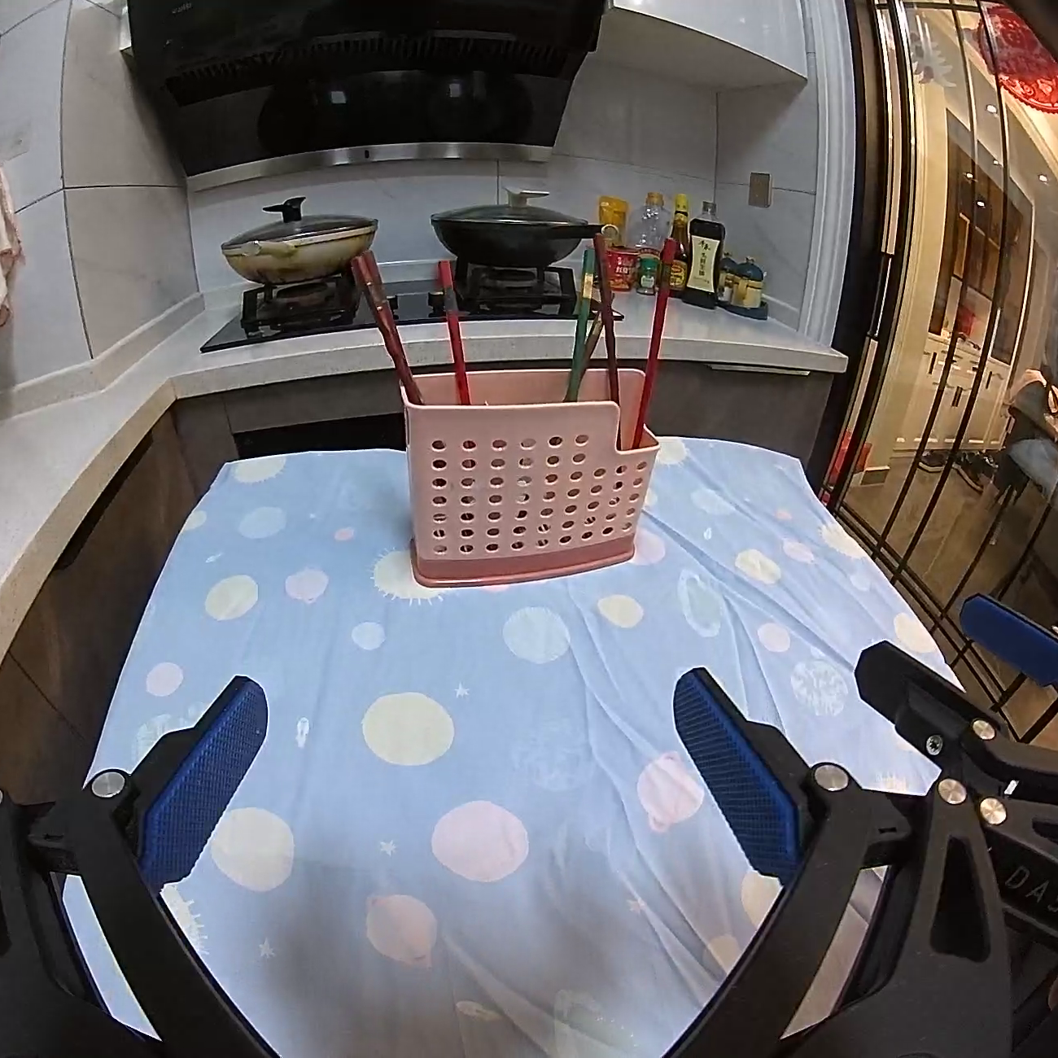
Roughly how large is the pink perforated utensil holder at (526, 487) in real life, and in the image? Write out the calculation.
Physical span: about 16.0 cm
Edge pixels: (527, 370), (539, 578)
Apparent span = sqrt((539 - 527)^2 + (578 - 370)^2) = 208 px
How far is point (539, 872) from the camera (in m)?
0.210
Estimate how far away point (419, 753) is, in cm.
26.8
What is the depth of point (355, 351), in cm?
70.2
